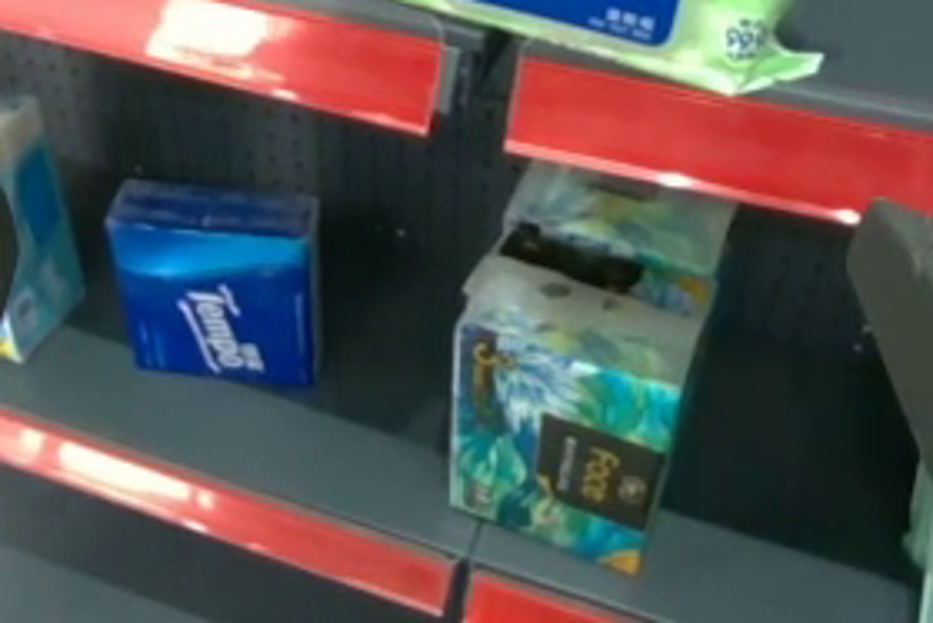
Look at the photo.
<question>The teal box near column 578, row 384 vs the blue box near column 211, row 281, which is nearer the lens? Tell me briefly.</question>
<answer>Going with the teal box.</answer>
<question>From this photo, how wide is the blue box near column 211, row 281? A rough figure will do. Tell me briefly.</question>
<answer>Looks like 15 cm.</answer>
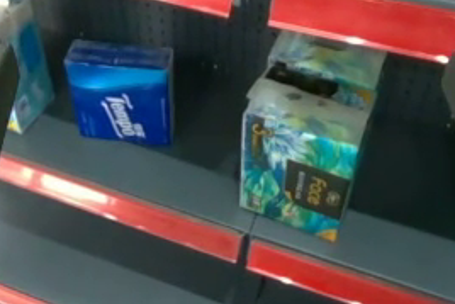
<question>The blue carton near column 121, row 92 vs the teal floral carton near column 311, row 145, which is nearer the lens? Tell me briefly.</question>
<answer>Going with the teal floral carton.</answer>
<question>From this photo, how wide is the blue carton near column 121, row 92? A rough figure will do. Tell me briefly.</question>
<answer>Looks like 15 cm.</answer>
